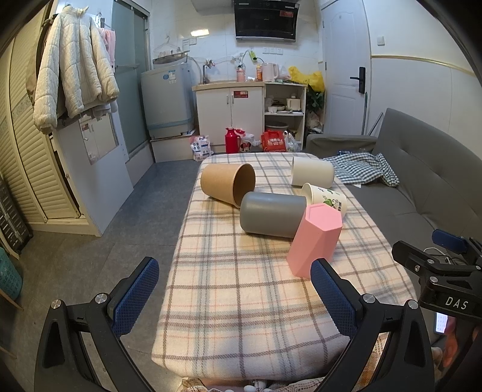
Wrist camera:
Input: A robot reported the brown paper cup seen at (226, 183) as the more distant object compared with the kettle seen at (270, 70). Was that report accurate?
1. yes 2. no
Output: 2.
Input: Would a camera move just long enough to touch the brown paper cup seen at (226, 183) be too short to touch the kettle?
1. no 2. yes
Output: 2.
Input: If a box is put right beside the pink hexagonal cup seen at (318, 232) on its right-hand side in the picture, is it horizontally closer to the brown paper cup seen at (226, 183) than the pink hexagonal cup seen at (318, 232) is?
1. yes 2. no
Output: 2.
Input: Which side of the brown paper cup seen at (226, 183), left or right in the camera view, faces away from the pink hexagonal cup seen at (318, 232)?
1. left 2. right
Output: 1.
